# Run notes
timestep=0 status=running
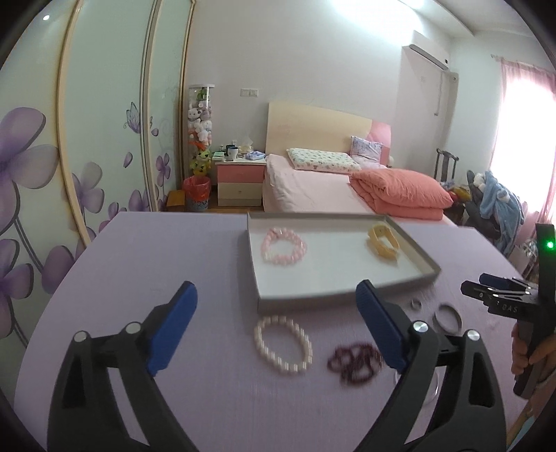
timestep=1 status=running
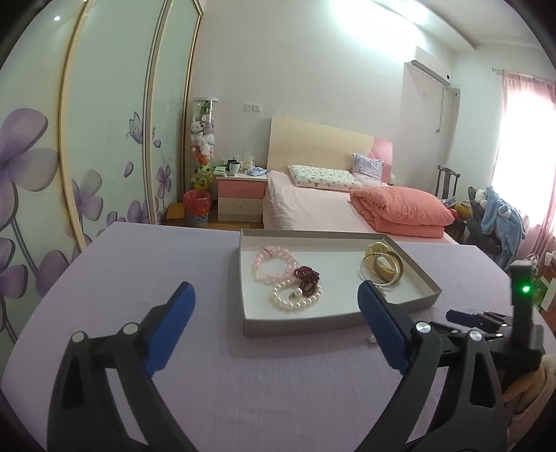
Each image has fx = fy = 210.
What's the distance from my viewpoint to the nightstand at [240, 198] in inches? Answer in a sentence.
It's roughly 76.9 inches from the lens.

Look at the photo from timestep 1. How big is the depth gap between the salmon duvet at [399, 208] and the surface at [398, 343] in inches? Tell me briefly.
By about 43.3 inches.

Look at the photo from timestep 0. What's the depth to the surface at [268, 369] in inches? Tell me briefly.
Looks like 7.4 inches.

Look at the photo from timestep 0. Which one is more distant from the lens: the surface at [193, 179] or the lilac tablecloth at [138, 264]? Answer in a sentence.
The farther one is the surface at [193, 179].

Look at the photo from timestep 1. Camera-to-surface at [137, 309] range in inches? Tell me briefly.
Around 8.9 inches.

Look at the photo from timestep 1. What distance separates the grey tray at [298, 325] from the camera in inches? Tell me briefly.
8.8 inches or so.

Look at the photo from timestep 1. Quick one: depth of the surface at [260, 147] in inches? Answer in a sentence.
Its depth is about 82.3 inches.

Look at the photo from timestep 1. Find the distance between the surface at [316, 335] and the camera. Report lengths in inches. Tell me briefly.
Depth: 9.4 inches.

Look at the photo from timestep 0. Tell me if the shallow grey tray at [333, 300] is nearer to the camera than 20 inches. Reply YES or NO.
YES

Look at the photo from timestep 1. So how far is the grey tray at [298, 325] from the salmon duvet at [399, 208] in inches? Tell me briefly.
Just about 47.8 inches.

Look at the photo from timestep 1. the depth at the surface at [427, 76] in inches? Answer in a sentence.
Its depth is about 70.7 inches.

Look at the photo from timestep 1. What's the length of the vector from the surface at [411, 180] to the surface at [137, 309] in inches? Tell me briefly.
123.0 inches or so.

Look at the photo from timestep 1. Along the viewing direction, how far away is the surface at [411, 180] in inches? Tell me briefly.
Roughly 97.3 inches from the viewpoint.

